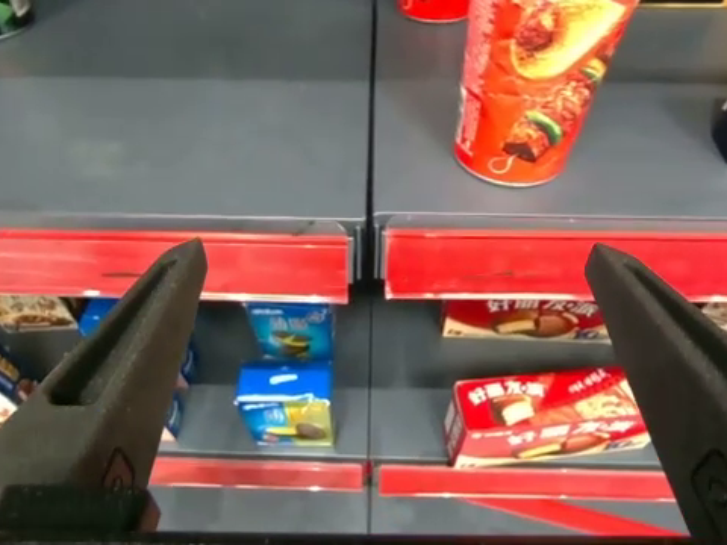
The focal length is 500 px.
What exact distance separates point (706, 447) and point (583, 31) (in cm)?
17.9

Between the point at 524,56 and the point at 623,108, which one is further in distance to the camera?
the point at 623,108

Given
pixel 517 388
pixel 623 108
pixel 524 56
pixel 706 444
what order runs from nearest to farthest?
pixel 706 444, pixel 524 56, pixel 623 108, pixel 517 388

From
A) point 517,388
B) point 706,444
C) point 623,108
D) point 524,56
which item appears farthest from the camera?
point 517,388

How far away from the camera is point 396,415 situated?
1.878ft

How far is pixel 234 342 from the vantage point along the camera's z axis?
0.617 m

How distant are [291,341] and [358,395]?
4.08 inches

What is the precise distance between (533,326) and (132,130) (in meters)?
0.492

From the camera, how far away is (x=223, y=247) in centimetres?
25.3

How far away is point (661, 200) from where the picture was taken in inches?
10.14

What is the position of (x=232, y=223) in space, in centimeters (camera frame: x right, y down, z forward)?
(-6.6, -2.5, 25.5)

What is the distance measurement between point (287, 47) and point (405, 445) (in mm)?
414

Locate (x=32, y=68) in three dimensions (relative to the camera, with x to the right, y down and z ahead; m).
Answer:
(-0.221, -0.136, 0.336)

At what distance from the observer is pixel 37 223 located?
9.95 inches

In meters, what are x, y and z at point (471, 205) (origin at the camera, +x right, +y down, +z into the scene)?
(0.056, -0.034, 0.257)

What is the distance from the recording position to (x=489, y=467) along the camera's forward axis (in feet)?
1.770

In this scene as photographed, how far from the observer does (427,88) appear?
323 mm

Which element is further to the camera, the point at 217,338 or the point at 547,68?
the point at 217,338

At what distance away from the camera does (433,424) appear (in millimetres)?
565

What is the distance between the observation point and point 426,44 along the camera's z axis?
355 mm

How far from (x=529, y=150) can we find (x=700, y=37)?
22.2 cm

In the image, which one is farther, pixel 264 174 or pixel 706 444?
pixel 264 174

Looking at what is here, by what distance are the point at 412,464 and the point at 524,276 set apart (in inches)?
13.95
